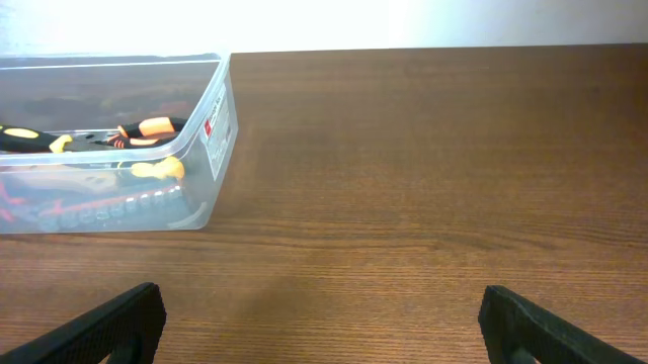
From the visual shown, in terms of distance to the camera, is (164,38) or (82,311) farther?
(164,38)

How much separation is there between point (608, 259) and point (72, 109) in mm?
569

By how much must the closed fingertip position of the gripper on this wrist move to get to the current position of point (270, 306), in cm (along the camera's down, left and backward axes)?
(5.8, 3.7, -14.6)

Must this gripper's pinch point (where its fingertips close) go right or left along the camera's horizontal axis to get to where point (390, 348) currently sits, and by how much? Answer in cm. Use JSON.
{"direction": "right", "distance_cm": 4.6}

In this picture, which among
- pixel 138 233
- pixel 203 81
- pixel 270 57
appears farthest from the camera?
pixel 270 57

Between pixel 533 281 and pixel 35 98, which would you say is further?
pixel 35 98

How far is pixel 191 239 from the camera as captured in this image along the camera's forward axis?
0.29 metres

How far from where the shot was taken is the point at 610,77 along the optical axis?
0.48 meters

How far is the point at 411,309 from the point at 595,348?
7.30 inches

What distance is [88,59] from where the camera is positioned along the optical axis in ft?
1.18

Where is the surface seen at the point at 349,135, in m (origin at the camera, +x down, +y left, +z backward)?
(-0.054, -0.034, -0.394)

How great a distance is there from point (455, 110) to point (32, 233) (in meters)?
0.48

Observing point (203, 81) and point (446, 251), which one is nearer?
point (446, 251)

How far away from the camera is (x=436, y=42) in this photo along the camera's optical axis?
1.881ft

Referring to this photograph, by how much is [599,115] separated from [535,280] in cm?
29.2

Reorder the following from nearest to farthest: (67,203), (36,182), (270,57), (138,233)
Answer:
1. (36,182)
2. (67,203)
3. (138,233)
4. (270,57)

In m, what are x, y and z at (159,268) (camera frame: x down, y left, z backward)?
(0.072, 0.132, -0.267)

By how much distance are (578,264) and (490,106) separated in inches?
9.44

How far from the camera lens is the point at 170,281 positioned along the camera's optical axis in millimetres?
259

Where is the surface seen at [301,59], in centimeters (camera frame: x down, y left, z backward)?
(-20.8, 3.4, -56.0)

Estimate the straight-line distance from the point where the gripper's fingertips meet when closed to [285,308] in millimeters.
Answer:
158

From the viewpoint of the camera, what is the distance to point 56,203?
26.1cm

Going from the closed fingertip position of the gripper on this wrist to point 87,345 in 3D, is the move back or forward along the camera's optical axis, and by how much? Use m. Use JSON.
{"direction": "back", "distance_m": 0.029}

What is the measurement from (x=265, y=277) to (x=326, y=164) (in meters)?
0.14

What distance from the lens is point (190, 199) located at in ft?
0.89

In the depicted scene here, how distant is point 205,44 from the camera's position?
22.98 inches

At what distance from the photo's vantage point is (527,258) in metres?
0.26
